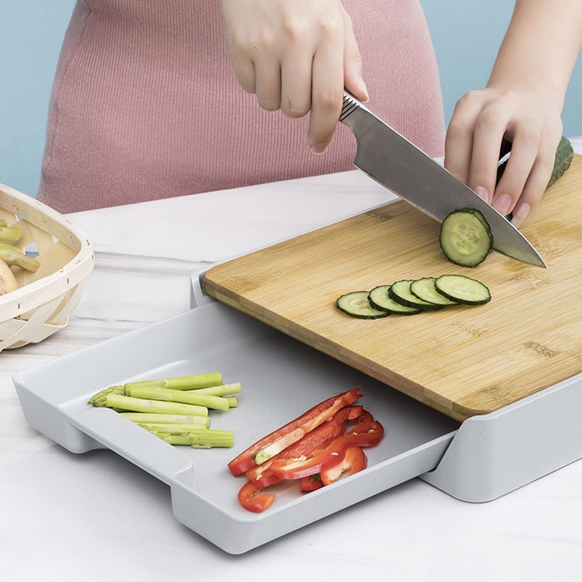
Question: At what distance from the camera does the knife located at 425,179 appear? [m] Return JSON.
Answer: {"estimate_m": 1.150}

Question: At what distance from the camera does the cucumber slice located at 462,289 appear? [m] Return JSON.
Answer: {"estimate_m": 1.059}

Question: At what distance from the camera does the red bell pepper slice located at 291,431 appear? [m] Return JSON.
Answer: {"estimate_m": 0.947}

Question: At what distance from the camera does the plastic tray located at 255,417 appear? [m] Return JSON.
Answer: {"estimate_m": 0.992}

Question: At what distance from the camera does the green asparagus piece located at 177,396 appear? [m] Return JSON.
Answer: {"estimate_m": 0.986}

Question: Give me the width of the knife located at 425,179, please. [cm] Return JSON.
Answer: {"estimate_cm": 3.6}

